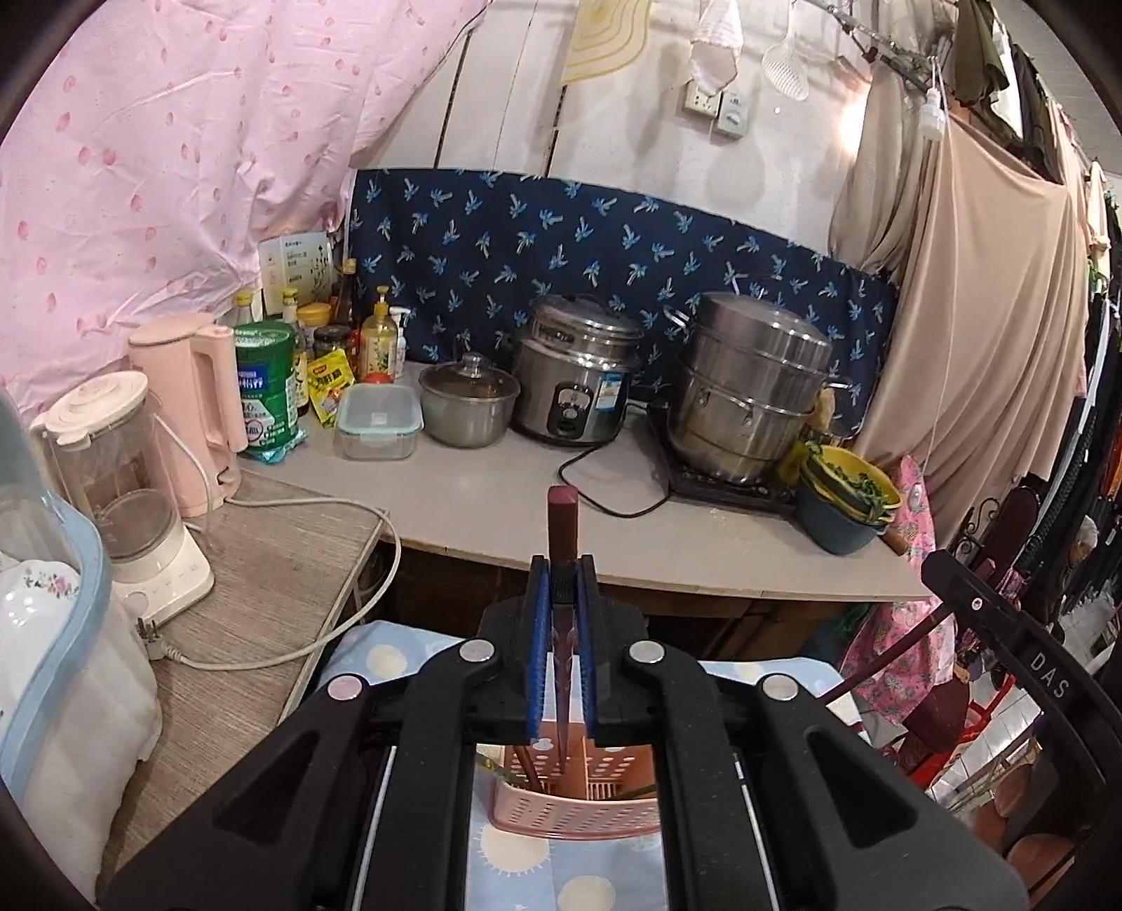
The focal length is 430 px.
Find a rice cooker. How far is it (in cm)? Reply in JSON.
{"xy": [578, 352], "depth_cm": 74.7}
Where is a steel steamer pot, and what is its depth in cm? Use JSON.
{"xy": [754, 378], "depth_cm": 66.4}
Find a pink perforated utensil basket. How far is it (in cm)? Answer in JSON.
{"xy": [578, 808], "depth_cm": 22.3}
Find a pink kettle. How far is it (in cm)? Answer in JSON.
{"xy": [200, 403], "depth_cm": 37.8}
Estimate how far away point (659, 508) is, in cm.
73.5
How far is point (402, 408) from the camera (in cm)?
70.9
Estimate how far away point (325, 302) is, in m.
0.87
